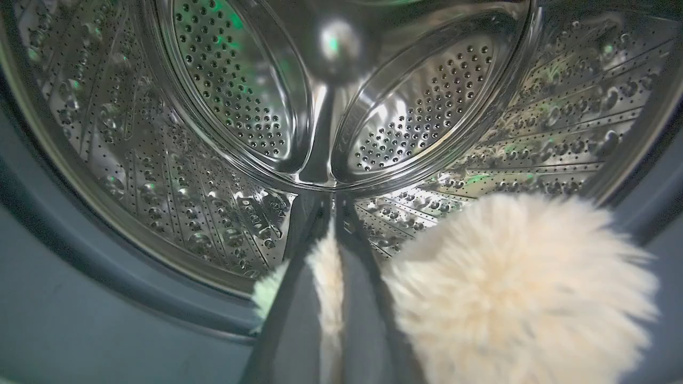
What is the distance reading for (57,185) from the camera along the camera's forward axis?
128 mm

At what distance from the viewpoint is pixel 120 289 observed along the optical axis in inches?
5.64

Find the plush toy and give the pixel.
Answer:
[523,288]

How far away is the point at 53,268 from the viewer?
11.6 cm

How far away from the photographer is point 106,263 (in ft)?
0.468

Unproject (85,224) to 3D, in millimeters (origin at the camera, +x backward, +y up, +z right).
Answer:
(-139, -21, -140)

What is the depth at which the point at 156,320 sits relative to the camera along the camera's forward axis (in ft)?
0.487

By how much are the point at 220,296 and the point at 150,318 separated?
0.041m

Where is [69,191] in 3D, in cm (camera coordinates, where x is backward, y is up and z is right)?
(-13.4, -0.3, -14.4)

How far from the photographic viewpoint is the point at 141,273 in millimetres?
156

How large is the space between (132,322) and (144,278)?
27 millimetres

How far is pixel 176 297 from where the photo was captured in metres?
0.164

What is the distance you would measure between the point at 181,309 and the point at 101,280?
1.85 inches

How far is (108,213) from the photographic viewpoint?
152 mm

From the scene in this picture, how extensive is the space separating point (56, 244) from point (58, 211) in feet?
0.056
